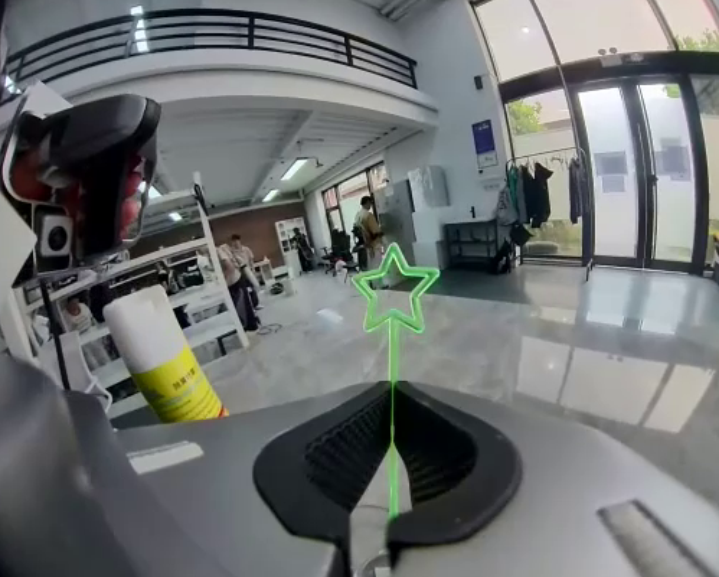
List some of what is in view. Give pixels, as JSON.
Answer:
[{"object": "star stick", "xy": [394, 355]}]

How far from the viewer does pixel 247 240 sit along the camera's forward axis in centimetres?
550.9

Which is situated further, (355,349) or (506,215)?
(506,215)

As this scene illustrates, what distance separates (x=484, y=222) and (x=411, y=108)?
1.925 metres

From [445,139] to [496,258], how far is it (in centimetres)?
197.2

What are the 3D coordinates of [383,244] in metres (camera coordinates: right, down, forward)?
(0.457, -0.838, 4.068)

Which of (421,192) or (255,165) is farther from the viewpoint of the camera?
(255,165)

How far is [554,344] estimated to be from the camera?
28.0cm

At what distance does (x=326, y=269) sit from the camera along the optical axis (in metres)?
5.711

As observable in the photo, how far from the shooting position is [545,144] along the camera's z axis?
184.4 centimetres

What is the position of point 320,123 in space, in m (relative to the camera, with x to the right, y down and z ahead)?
(-0.638, -2.389, 2.725)

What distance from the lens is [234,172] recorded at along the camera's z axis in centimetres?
375.4

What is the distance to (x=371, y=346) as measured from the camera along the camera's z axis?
0.451 meters

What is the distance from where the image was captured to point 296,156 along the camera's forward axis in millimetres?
3437

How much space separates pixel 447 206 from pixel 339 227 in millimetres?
2946

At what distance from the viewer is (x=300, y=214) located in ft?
18.280

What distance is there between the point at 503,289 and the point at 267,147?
4064mm

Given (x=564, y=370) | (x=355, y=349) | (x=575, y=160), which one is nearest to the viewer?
(x=564, y=370)
